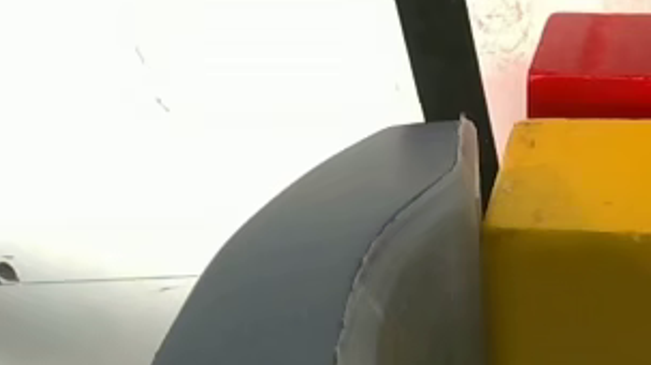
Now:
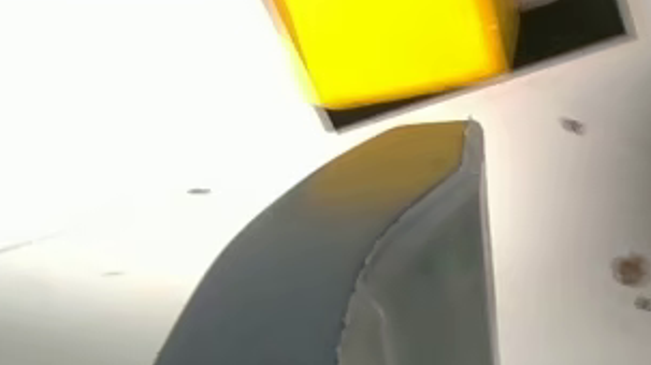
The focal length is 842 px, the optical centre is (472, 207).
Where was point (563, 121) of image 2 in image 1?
out of view
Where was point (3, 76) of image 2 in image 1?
[113, 122]
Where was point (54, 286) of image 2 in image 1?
[122, 325]
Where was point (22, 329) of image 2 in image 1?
[78, 355]
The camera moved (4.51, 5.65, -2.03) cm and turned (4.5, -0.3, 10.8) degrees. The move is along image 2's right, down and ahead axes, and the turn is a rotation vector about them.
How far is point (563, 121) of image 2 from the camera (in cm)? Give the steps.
Match in image 1: out of view, so can't triangulate
Depth: about 25.6 cm
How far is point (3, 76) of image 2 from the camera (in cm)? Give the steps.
Match in image 1: (113, 122)
Lens distortion: small
Corrected for the turn = (113, 122) rotated by (-4.5, 0.3, -10.8) degrees = (115, 256)
Parallax in y = 256 - 76 = 180 px
Pixels from centre = 256 - 207 = 49 px
Depth = (focal length * move down - pixels from centre * move ahead) / parallax = (842 * 5.65 - 49 * (-2.03)) / 180 = (4757.3 - (-99.47)) / 180 = 4856.77 / 180 = 27.0 cm
